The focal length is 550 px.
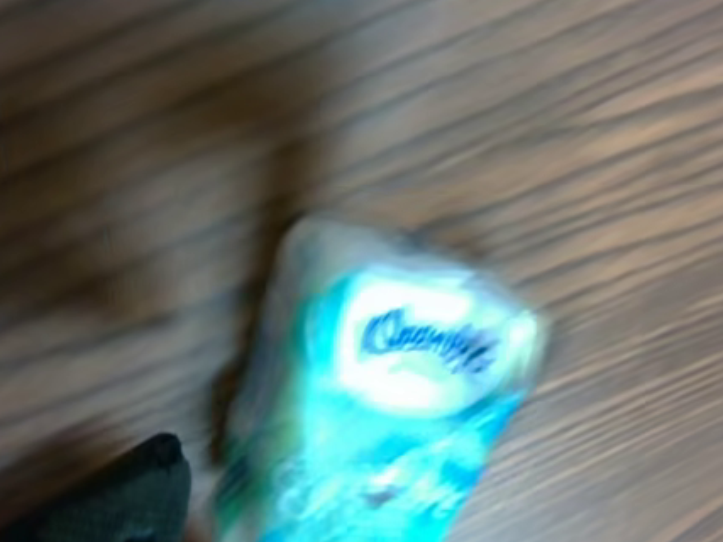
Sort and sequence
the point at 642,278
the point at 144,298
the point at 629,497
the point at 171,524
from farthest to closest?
1. the point at 629,497
2. the point at 642,278
3. the point at 144,298
4. the point at 171,524

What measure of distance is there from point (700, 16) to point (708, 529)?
189mm

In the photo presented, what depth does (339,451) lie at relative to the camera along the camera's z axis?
4.10 inches

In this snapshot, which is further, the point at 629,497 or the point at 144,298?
the point at 629,497

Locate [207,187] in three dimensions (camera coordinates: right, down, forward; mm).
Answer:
(-29, -16, 109)

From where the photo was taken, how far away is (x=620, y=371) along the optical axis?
0.506ft

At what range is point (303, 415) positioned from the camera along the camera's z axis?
4.05 inches

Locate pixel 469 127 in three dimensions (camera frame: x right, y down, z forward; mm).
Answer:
(23, -31, 116)

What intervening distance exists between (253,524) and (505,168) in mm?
91

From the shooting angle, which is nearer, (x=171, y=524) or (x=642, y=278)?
(x=171, y=524)

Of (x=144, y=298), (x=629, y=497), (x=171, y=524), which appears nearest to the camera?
(x=171, y=524)

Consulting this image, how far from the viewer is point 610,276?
140mm

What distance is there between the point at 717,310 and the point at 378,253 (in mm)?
118

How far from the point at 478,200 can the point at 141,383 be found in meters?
0.082

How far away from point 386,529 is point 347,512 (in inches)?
0.40

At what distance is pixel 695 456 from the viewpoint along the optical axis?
0.179 metres

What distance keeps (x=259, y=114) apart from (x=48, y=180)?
38 millimetres

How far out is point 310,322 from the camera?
0.328ft

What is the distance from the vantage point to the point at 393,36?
0.106 m

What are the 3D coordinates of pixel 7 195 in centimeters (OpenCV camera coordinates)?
(-6.0, -1.3, 10.3)

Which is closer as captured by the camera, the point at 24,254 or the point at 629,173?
the point at 24,254

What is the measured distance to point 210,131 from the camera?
0.345 feet

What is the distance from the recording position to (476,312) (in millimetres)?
104
